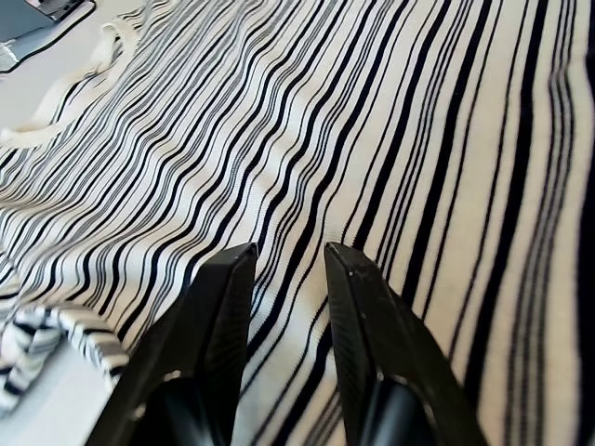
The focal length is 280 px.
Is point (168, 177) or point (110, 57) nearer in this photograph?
point (168, 177)

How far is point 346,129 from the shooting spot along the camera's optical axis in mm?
140

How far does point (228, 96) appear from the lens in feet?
0.625

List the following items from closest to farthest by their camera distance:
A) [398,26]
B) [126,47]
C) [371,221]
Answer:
1. [371,221]
2. [398,26]
3. [126,47]

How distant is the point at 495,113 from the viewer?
0.116 metres

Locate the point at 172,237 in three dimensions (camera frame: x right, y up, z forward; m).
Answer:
(-0.066, 0.001, 0.148)

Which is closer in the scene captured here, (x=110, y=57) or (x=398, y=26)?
(x=398, y=26)

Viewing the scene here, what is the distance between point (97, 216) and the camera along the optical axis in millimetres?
178

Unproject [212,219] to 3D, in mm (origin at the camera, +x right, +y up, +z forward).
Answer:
(-45, 10, 145)

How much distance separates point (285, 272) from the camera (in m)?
0.115

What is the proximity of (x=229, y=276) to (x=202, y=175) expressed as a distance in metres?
0.110

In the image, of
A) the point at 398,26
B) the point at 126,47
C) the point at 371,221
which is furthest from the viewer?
the point at 126,47

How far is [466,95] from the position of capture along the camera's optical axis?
12.5 centimetres

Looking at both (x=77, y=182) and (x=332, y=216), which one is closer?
(x=332, y=216)

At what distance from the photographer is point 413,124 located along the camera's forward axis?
0.420ft

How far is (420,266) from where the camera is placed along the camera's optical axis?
0.097m

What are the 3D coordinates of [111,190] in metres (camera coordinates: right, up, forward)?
(-0.125, 0.032, 0.188)

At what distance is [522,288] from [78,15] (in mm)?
612

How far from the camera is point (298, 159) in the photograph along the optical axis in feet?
0.466

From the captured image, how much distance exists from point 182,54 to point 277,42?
10.1cm

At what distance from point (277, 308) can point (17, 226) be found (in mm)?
212

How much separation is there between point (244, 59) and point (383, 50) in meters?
0.100
